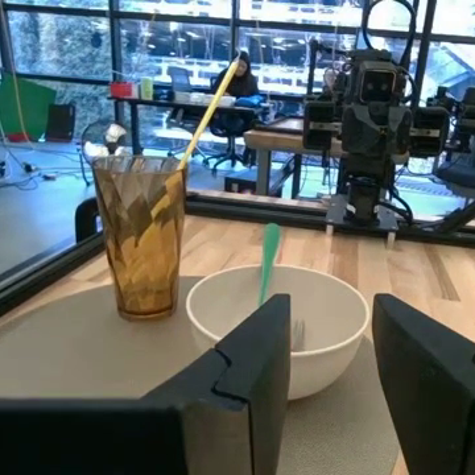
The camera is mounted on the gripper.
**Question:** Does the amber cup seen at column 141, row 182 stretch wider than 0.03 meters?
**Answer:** Yes.

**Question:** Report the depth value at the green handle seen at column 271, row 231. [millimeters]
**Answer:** The depth is 441 millimeters.

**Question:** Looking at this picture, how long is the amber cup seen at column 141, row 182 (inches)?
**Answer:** 6.5 inches, roughly.

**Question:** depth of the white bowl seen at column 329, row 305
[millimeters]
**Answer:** It's roughly 405 millimeters from the lens.

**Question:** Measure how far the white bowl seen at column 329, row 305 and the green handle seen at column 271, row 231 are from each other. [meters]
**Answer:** Looks like 0.098 meters.

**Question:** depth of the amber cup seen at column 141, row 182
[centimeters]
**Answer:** Roughly 38.9 centimeters.

